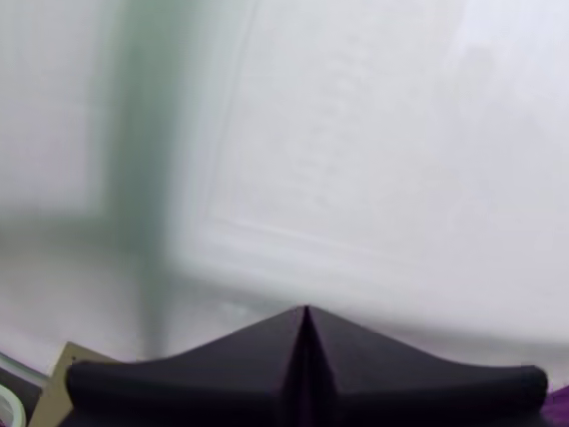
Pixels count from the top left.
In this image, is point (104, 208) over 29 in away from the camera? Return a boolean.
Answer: False
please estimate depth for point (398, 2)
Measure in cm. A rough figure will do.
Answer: It's about 26 cm away.
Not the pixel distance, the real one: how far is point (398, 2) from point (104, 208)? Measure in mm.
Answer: Around 407 mm, point to point.
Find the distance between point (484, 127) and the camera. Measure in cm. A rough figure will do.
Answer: I'd estimate 32 cm.
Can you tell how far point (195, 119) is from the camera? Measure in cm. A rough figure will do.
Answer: It's roughly 34 cm from the lens.
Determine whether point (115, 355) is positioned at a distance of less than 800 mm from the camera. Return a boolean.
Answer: True
